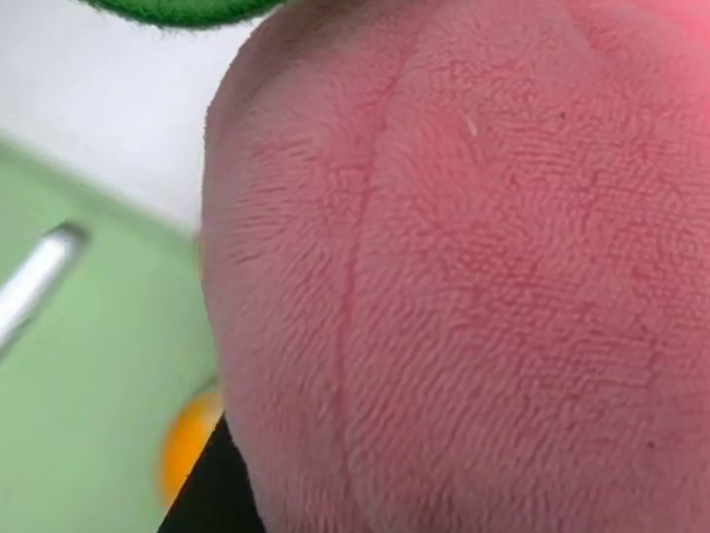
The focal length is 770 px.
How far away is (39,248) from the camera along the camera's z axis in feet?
1.125

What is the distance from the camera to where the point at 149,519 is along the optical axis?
12.37 inches

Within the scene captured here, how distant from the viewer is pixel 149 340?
0.342 metres

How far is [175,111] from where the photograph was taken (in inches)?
15.28

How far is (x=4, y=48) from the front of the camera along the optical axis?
0.403 m

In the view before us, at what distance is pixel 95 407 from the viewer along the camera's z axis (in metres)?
0.331

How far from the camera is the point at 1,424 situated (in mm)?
329

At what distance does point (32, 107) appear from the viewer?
1.278 feet

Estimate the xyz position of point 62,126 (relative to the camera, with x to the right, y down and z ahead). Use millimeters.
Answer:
(-139, -68, 385)

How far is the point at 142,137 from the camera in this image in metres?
0.383
